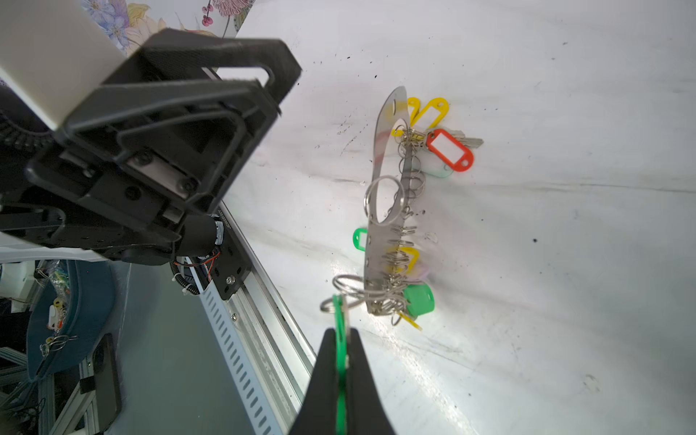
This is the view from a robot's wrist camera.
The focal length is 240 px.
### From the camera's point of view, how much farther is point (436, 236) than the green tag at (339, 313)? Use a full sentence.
The depth gap between the green tag at (339, 313) and the farther point (436, 236) is 146 mm.

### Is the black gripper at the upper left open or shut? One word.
Open

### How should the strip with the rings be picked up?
Grip its flat metal edges, avoiding the rings.

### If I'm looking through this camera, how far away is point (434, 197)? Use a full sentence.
Point (434, 197) lies at roughly 241 mm from the camera.

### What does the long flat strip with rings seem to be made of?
It seems to be made of shiny metal.

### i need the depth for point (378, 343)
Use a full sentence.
The distance from the camera to point (378, 343) is 243 mm.

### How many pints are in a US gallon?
Eight pints

